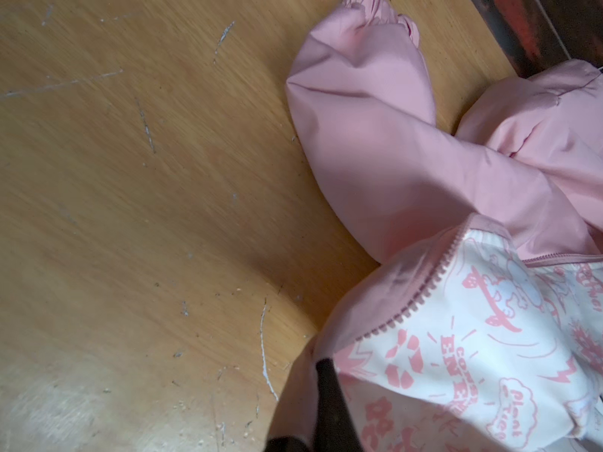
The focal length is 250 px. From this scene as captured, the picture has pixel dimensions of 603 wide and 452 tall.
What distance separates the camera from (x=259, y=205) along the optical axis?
0.581 feet

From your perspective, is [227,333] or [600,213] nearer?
[227,333]

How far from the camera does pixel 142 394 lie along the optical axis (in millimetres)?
138

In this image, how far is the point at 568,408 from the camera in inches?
5.65

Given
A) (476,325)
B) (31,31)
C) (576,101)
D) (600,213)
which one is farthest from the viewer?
(600,213)

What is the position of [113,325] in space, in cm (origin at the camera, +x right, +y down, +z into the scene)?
(-10.0, 4.9, 13.8)

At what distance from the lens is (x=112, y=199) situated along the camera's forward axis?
146 mm

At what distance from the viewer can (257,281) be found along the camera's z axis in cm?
17.0

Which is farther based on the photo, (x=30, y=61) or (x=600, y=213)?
(x=600, y=213)

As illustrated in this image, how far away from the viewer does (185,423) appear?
0.472 feet

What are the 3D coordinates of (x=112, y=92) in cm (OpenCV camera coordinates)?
(-10.9, -7.2, 15.3)

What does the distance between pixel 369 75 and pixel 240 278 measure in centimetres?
15.6

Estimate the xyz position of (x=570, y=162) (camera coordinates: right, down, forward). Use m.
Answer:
(0.258, -0.057, 0.234)

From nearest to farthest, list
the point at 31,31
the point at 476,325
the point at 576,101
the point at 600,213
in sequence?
the point at 476,325 < the point at 31,31 < the point at 576,101 < the point at 600,213

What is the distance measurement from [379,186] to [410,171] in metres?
0.025

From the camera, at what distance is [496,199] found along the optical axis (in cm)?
21.0

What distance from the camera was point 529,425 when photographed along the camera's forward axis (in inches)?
5.48

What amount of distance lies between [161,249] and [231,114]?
0.095m

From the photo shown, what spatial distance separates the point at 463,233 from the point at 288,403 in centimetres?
10.4

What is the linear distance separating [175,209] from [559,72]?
15.49 inches

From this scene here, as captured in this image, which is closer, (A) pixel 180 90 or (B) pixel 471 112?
(A) pixel 180 90

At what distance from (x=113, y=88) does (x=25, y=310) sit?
118 millimetres

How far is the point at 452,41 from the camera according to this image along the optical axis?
11.45 inches
